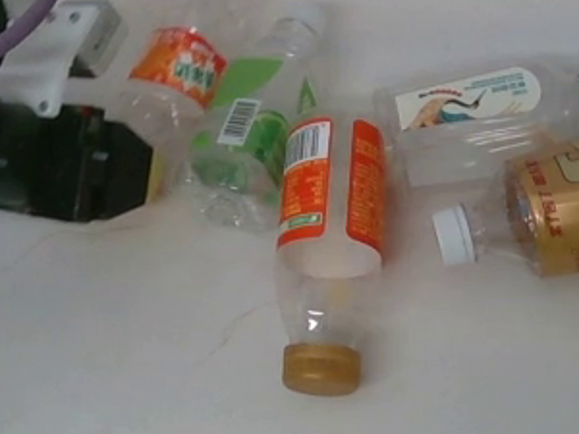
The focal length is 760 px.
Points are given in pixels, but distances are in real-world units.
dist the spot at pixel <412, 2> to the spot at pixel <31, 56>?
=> That's roughly 277 mm.
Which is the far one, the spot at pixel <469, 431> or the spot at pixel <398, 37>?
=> It's the spot at pixel <398, 37>.
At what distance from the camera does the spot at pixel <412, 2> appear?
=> Roughly 544 mm from the viewpoint.
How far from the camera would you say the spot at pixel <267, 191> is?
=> I'd say 452 mm.
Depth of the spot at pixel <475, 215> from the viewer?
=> Approximately 394 mm.
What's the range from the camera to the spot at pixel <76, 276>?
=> Depth: 493 mm.
